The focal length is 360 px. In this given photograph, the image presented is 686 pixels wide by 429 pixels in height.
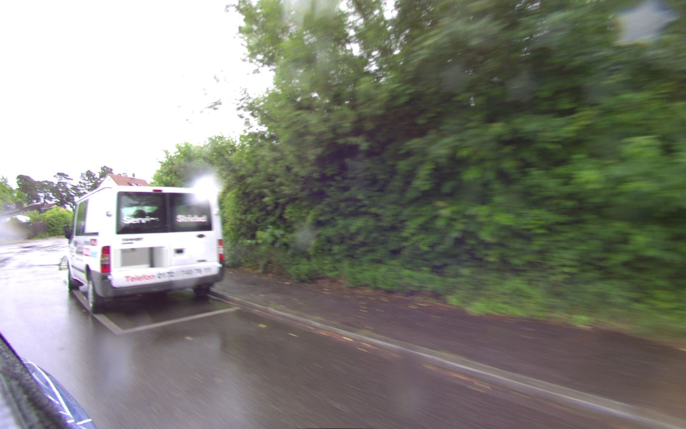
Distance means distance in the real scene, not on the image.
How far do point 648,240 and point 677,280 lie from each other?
0.50 metres

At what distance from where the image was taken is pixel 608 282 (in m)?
4.43

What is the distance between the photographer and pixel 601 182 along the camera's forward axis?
4.26 m

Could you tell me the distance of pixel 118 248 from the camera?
525 cm

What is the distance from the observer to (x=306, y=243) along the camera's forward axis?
806 cm

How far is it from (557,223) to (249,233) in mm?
7083

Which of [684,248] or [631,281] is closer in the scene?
[684,248]

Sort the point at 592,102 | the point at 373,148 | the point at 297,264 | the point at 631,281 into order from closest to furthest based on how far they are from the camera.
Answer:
the point at 631,281 → the point at 592,102 → the point at 373,148 → the point at 297,264

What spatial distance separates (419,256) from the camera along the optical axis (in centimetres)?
604

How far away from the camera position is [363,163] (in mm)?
6822

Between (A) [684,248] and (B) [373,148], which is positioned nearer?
(A) [684,248]

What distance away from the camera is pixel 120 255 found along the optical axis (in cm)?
527

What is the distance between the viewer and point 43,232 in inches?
1435

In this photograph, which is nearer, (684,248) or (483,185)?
(684,248)

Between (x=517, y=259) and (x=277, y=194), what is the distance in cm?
512

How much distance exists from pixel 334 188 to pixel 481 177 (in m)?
2.73

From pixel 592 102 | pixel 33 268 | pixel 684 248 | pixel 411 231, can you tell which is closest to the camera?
pixel 684 248

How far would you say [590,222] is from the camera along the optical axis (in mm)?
4582

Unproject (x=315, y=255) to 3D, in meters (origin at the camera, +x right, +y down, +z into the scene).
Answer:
(-0.51, 0.94, 8.13)

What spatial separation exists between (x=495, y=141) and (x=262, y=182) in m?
5.13

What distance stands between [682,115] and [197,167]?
12422mm

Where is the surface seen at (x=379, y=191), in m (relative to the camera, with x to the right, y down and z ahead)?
(0.80, -0.41, 6.86)

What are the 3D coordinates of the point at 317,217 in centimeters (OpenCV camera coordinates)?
(-41, 10, 741)
